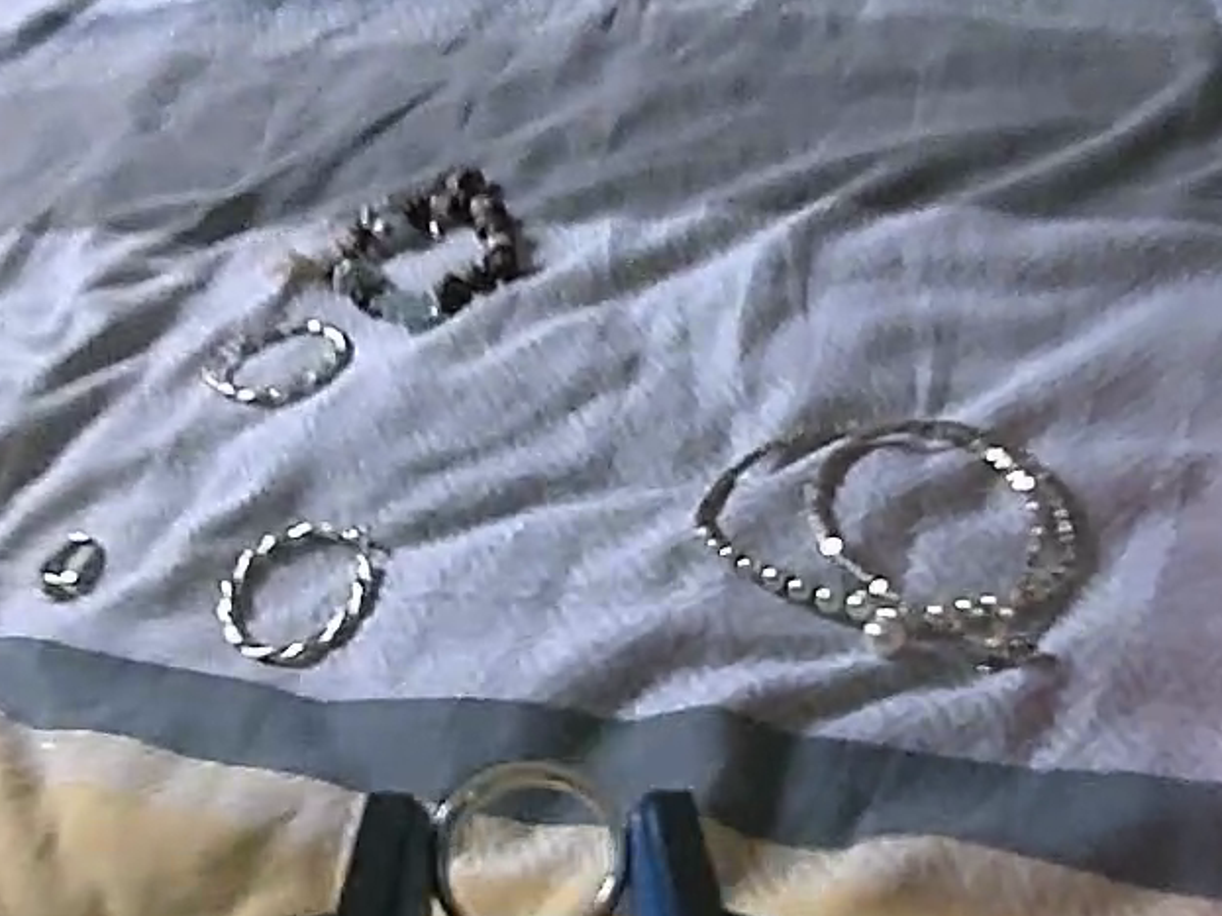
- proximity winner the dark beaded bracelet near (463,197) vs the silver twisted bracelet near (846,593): silver twisted bracelet
